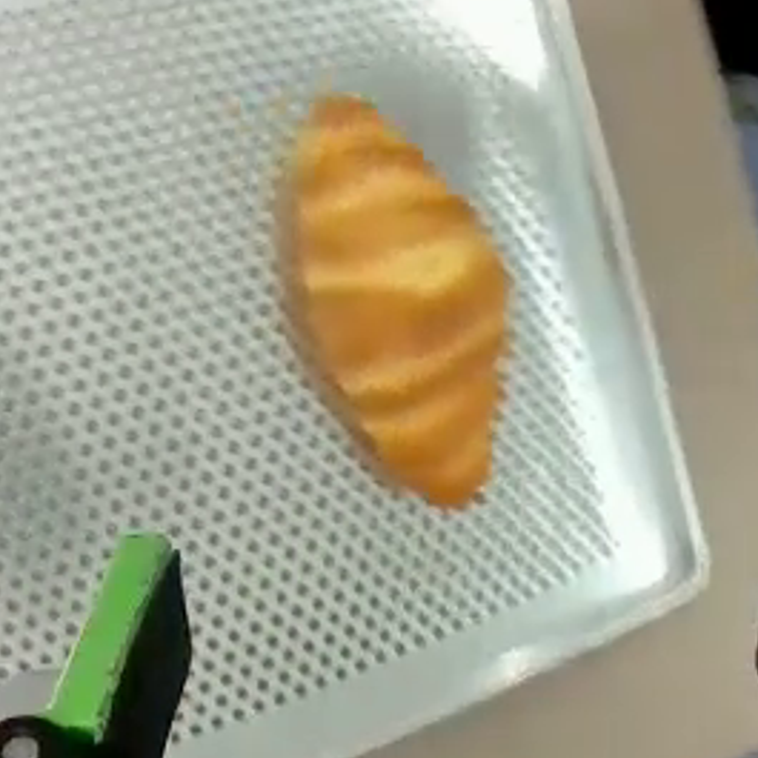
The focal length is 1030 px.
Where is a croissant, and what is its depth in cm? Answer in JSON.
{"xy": [396, 278], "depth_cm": 32.6}
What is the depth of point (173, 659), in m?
0.124
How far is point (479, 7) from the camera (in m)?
0.403
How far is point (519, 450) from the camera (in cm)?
39.6
